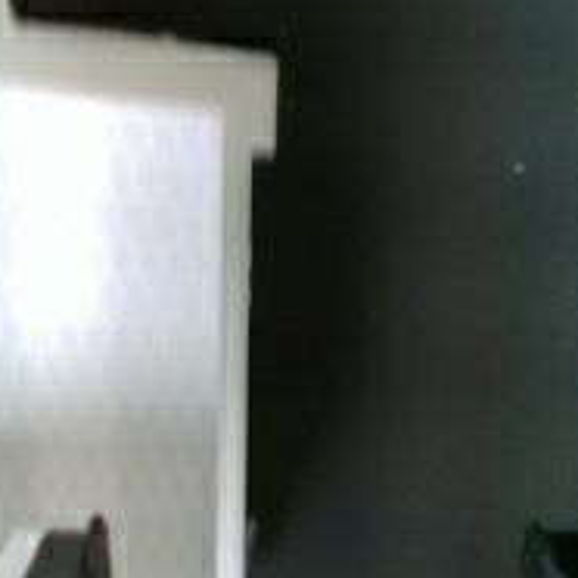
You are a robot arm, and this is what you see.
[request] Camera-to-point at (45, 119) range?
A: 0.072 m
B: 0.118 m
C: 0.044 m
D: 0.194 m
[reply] B
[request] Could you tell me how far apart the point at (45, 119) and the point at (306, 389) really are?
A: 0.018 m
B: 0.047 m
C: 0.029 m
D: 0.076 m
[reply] D
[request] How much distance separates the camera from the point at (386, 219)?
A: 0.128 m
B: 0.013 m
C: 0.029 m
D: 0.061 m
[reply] A
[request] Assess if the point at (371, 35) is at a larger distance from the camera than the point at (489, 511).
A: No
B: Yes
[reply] A
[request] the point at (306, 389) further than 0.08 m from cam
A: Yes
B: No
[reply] A
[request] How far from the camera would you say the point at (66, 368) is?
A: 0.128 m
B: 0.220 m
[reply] A
